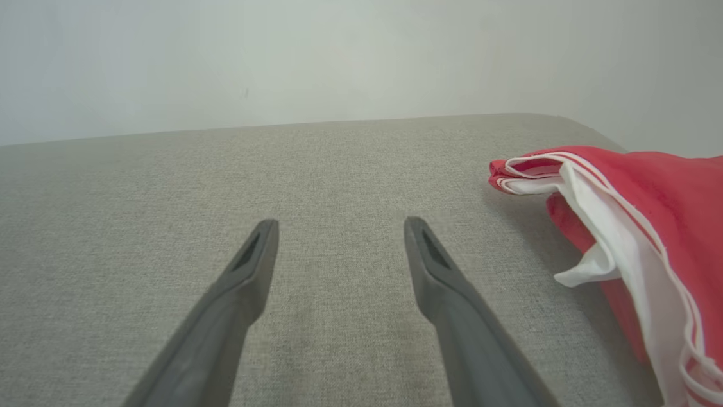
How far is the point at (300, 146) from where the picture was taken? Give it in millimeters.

331 mm

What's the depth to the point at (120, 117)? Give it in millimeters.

541 mm

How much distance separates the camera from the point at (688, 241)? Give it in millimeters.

150 mm

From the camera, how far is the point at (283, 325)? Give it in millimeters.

161 mm

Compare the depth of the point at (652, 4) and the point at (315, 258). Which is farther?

the point at (652, 4)

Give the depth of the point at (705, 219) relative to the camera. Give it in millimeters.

159 mm

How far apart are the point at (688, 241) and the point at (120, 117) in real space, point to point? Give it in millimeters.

721 mm

